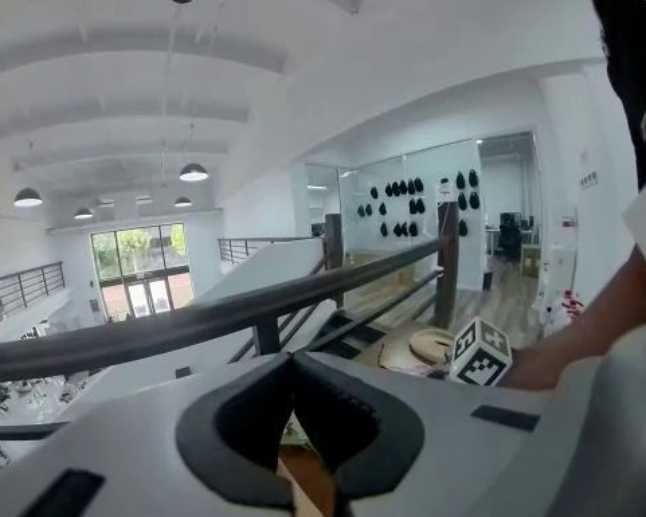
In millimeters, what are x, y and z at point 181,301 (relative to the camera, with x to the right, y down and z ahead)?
(-4780, 1524, 5864)

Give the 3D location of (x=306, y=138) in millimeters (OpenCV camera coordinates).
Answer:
(-178, -1622, 2516)

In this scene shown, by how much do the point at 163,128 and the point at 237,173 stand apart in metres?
1.94

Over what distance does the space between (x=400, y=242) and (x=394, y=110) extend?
2.56m

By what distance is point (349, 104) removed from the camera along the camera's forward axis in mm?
1915

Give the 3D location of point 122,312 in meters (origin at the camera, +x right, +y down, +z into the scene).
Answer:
(-6.507, 1.861, 4.670)

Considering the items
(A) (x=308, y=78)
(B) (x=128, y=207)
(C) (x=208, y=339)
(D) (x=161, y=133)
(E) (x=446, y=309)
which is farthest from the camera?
(B) (x=128, y=207)

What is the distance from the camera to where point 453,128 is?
7.709ft

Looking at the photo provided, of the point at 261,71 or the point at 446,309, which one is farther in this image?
the point at 261,71

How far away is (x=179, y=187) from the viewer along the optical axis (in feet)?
15.71

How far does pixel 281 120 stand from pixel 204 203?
13.344ft

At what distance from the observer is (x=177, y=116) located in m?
2.65

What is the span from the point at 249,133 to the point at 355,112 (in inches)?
106.75

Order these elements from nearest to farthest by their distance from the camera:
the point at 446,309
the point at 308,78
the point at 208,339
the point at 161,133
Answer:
the point at 208,339 → the point at 446,309 → the point at 308,78 → the point at 161,133

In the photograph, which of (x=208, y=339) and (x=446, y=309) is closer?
(x=208, y=339)

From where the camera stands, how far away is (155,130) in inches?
113.11

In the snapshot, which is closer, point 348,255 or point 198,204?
point 348,255

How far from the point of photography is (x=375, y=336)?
2.25m

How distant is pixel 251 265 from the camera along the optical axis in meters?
1.92

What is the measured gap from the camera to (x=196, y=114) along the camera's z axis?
2.85 meters

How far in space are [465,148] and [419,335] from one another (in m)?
3.32

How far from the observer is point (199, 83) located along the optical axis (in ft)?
7.40

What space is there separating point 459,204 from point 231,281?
3.41m
